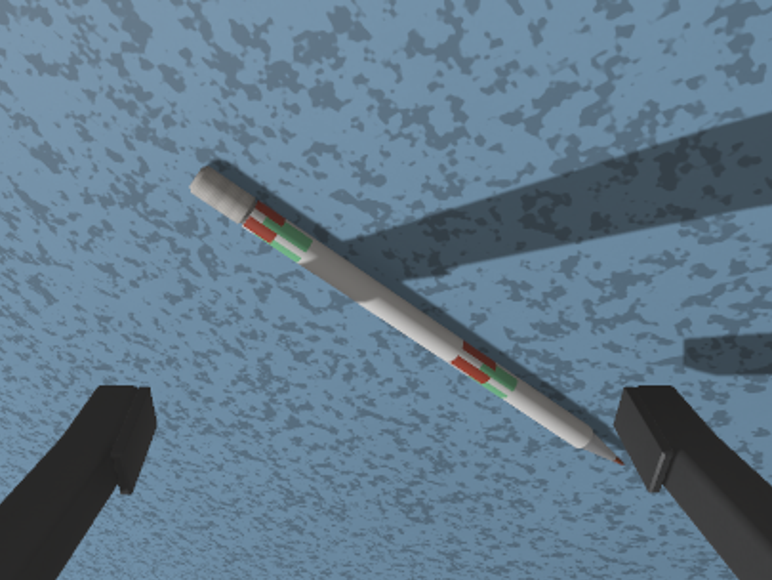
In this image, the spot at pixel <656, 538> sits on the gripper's right.
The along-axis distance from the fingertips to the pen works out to 2.3 centimetres.
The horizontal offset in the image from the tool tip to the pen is 0.2 centimetres right.
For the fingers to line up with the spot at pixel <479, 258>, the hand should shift 2.1 centimetres right.
